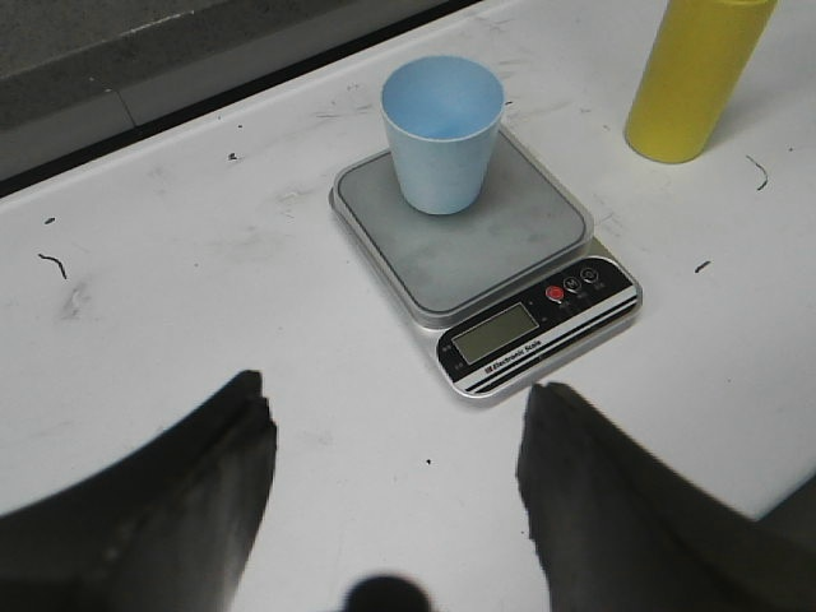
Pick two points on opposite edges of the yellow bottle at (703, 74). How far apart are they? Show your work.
Actual size: about 6.2 cm
Endpoints: (651, 50), (732, 88)
Apparent size = sqrt((732 - 651)^2 + (88 - 50)^2) = 89 px
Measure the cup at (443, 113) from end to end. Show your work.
Actual size: about 9.9 cm
Endpoints: (443, 56), (443, 213)
Apparent size = 213 - 56 = 157 px
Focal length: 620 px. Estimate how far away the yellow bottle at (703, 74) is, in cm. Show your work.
Depth = focal length * actual size / apparent size = 620 * 6.2 / 89 = 43.2 cm
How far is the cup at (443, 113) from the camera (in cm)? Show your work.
Depth = focal length * actual size / apparent size = 620 * 9.9 / 157 = 39.1 cm
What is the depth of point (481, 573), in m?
0.341
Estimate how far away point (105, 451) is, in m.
0.385
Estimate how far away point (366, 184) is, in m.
0.446
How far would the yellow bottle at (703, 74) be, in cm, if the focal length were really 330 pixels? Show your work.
Depth = focal length * actual size / apparent size = 330 * 6.2 / 89 = 23.0 cm
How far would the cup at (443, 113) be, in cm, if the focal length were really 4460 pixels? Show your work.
Depth = focal length * actual size / apparent size = 4460 * 9.9 / 157 = 281.2 cm
